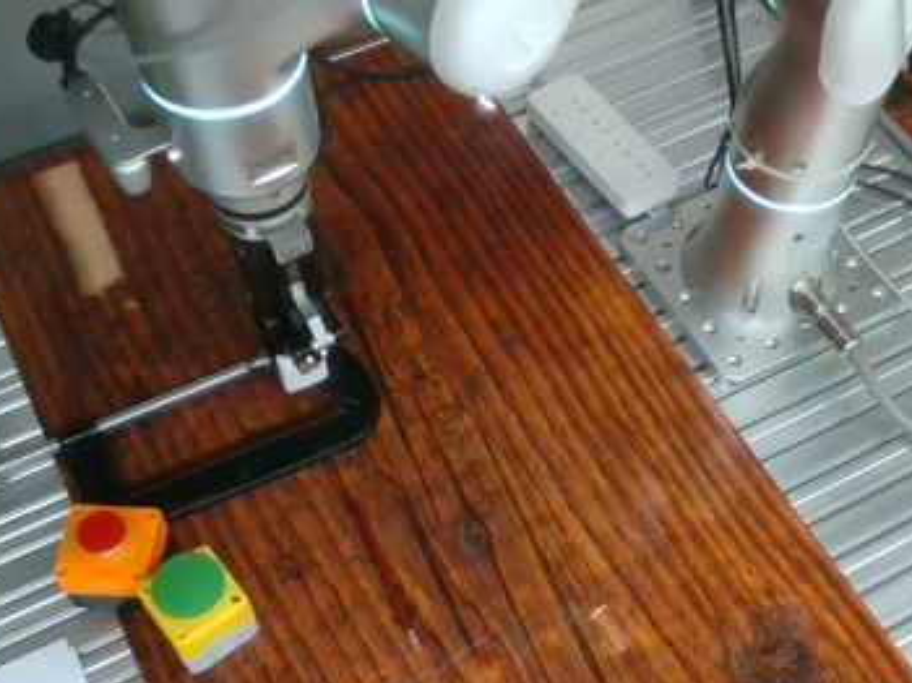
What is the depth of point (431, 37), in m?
0.649
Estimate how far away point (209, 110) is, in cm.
70.6
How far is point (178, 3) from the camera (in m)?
0.640
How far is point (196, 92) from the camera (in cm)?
69.3
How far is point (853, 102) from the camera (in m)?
1.003
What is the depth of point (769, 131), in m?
1.049
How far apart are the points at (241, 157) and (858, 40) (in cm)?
49.4
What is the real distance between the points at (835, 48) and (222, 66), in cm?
49.9
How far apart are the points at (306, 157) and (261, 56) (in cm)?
9.6
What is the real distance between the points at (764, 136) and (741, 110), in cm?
3.9
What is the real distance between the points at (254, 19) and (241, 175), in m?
0.114
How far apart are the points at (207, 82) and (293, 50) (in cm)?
5.7
